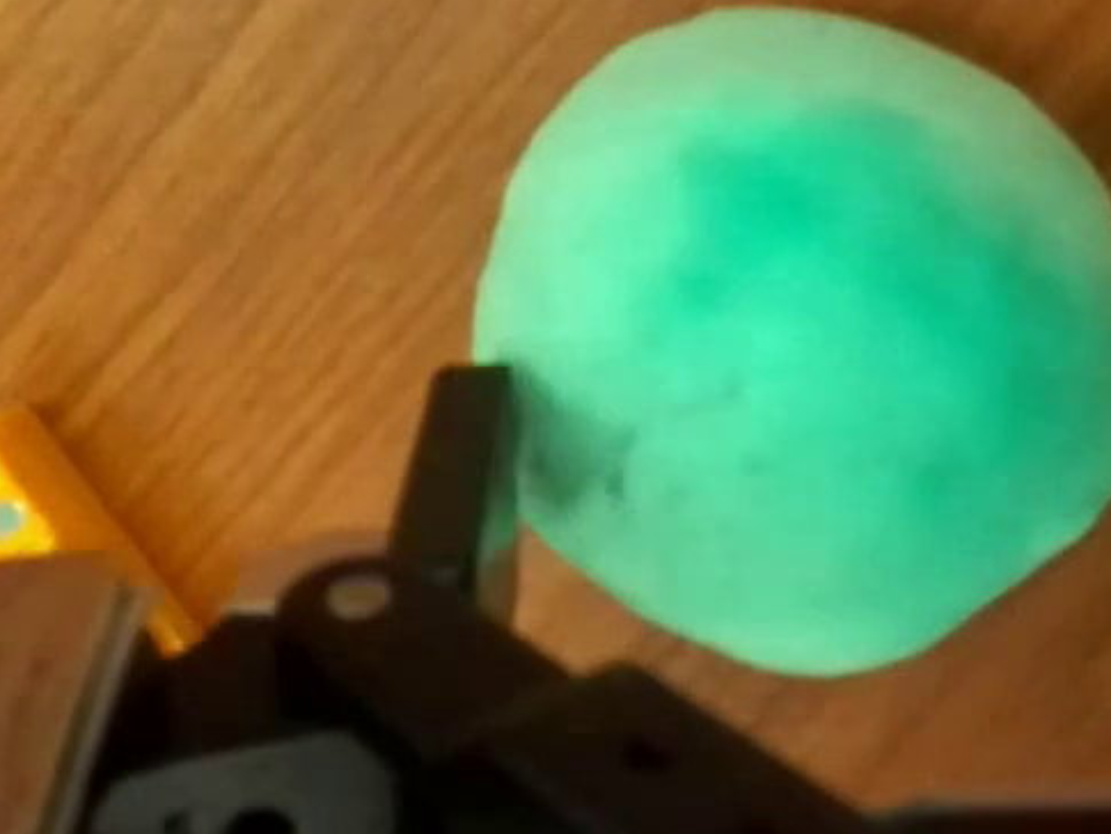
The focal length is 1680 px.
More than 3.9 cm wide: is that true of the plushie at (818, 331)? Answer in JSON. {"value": true}
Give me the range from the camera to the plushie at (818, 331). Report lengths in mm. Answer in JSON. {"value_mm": 154}
